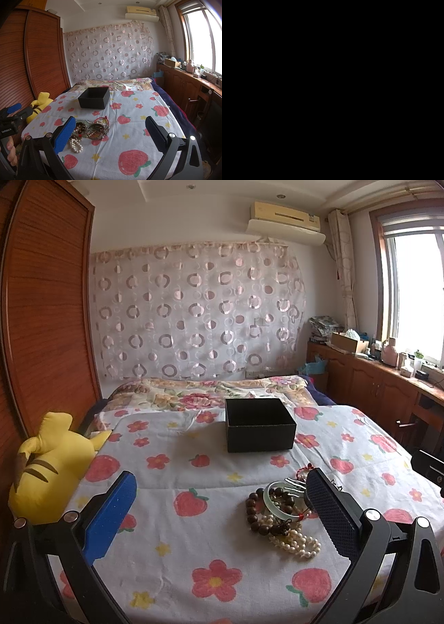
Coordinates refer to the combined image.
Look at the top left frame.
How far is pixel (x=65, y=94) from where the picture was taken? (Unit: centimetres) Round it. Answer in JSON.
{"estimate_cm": 58}

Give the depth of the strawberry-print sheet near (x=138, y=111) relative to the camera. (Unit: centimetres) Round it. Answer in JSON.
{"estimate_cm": 35}

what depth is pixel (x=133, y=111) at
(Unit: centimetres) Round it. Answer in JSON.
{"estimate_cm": 35}

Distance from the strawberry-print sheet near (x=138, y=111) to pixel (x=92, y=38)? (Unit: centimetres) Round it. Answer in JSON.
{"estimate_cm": 219}

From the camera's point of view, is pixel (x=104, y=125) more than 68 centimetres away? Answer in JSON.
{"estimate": false}

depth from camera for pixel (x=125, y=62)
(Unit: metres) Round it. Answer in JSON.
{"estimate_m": 2.08}

